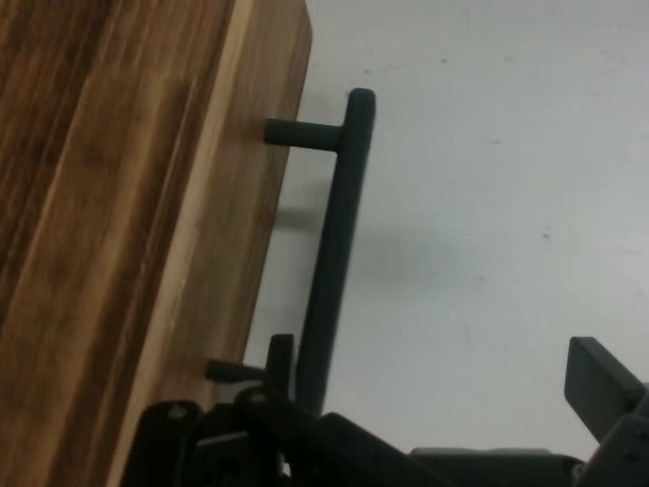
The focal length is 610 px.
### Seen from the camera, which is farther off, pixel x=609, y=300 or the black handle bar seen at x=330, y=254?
Probably pixel x=609, y=300.

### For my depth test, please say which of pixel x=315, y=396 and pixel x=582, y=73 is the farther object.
pixel x=582, y=73

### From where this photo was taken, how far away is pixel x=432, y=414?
Looks like 33 cm.

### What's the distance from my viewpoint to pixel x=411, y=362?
The depth is 34 cm.

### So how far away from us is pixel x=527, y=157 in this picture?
Pixel x=527, y=157 sits about 37 cm away.

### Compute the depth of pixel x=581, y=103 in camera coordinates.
Close to 38 cm.

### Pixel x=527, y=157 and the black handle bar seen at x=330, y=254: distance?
approx 17 cm

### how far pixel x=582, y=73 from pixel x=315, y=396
Somewhere around 27 cm.

